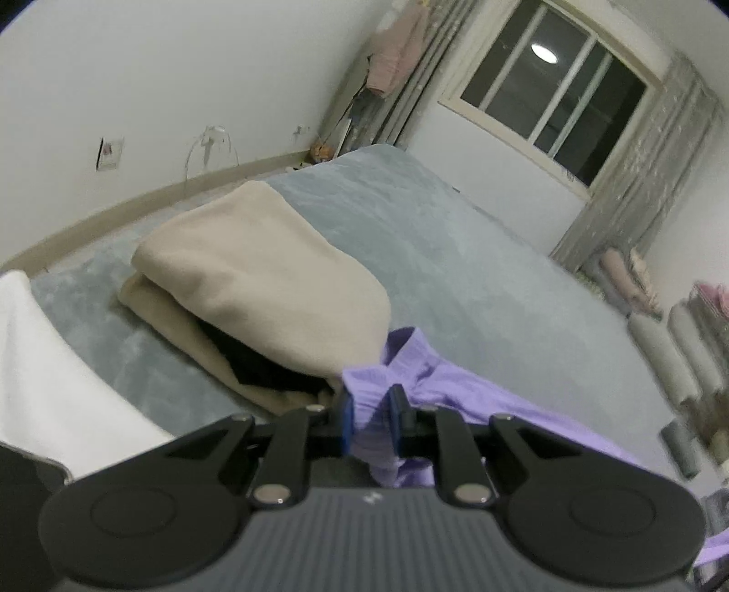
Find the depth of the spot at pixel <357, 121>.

2.049 m

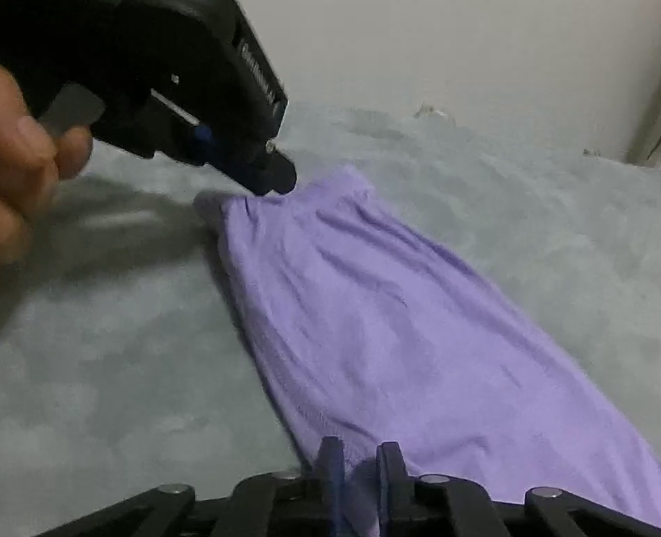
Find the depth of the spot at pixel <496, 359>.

0.221 m

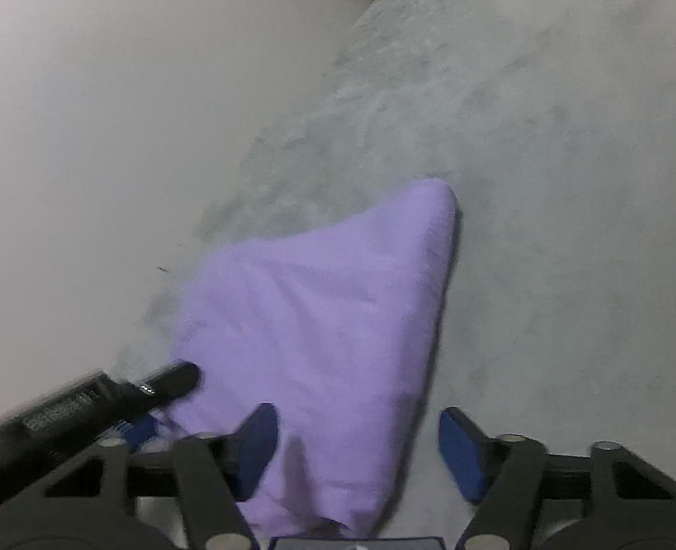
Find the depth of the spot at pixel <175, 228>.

1.156 m

